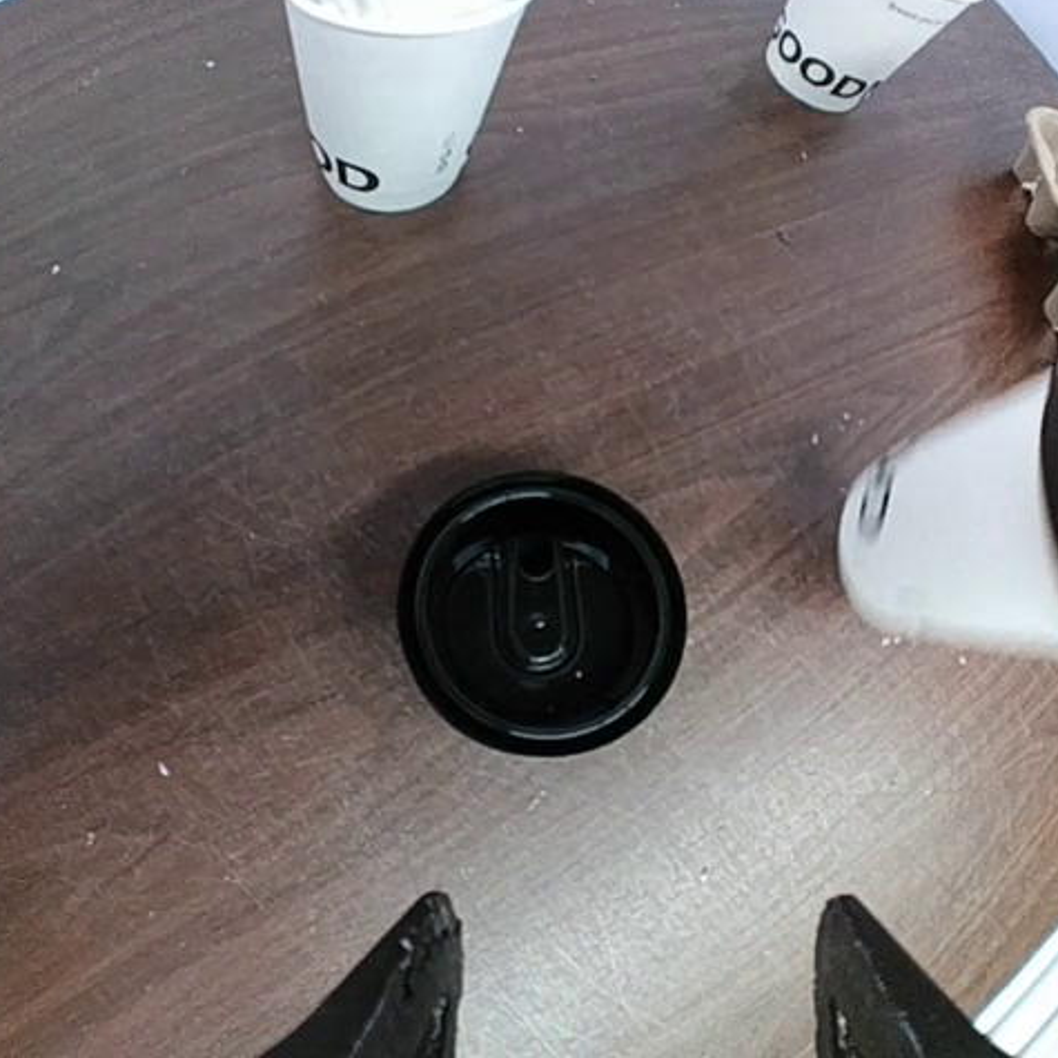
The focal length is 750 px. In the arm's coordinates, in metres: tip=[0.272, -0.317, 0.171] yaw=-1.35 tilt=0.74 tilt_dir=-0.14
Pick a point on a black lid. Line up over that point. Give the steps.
Black lid: pixel (540, 589)
Where the gripper would land: (495, 814)
Error right in the image ≈ 0.010 m
Error up in the image ≈ 0.075 m
Image right, in the arm's axes = (cos(yaw), sin(yaw)) = (cos(-1.35), sin(-1.35)) = (0.219, -0.976)
Image up, in the arm's axes = (-sin(yaw), cos(yaw)) = (0.976, 0.219)
Move = error right * image right + error up * image up = 0.010 * (0.219, -0.976) + 0.075 * (0.976, 0.219) = (0.075, 0.007) m
Target = tip + move = (0.272, -0.317) + (0.075, 0.007) = (0.347, -0.310) m
Distance to move = sqrt(0.075^2 + 0.007^2) = 0.075 m
Lined up already (within 0.02 m)? 0.075 >= 0.02, so no
